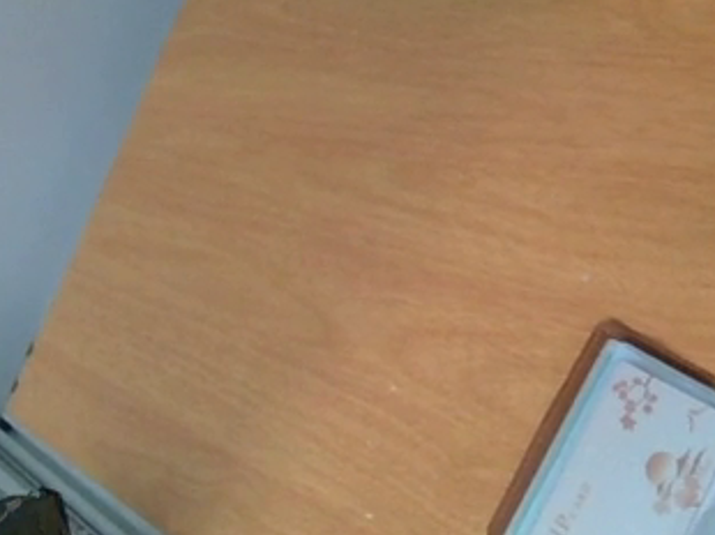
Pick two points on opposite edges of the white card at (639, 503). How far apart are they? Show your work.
True span ≈ 5.5 cm
Edges: (565, 457), (686, 533)
Apparent span = √((686 − 565)² + (533 − 457)²) = 143 px
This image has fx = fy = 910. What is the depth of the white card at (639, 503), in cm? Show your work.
Distance from the camera = focal length × true span / apparent span = 910 × 5.5 / 143 = 35.0 cm
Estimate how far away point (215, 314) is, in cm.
55.3
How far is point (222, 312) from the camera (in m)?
0.549
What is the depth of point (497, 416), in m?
0.402
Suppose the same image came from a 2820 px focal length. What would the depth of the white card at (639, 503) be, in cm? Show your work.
Distance from the camera = focal length × true span / apparent span = 2820 × 5.5 / 143 = 108.5 cm
